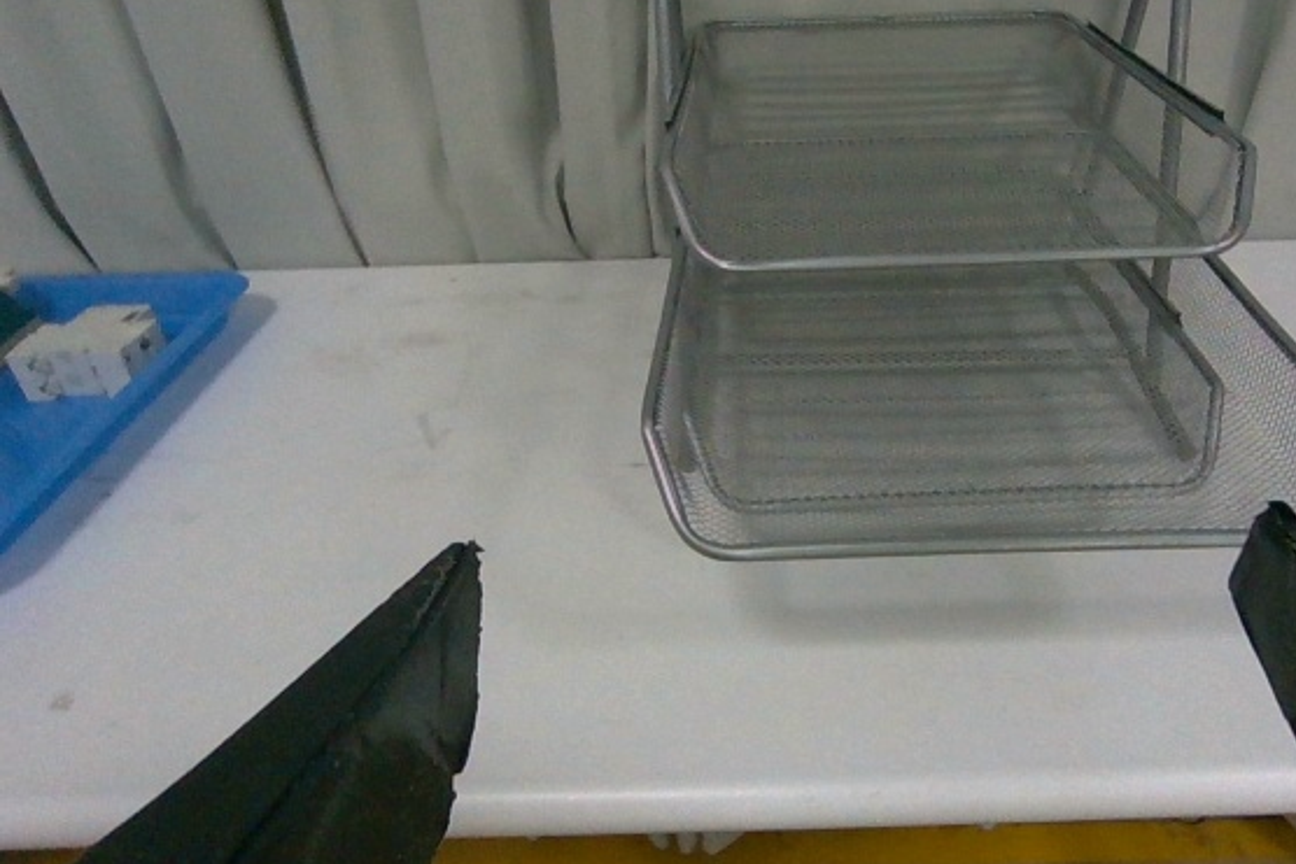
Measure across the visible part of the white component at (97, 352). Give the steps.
Physical span ~ 9.1 cm
Edges: (20, 379), (159, 332)
Span in the image = sqrt((159 - 20)**2 + (379 - 332)**2) = 147 px
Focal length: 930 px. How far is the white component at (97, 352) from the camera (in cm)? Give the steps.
Depth = focal length * physical span / span in the image = 930 * 9.1 / 147 = 57.6 cm
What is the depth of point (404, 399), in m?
0.61
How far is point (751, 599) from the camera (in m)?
0.45
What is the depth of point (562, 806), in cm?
36.3
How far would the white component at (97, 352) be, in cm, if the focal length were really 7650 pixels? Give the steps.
Depth = focal length * physical span / span in the image = 7650 * 9.1 / 147 = 473.6 cm
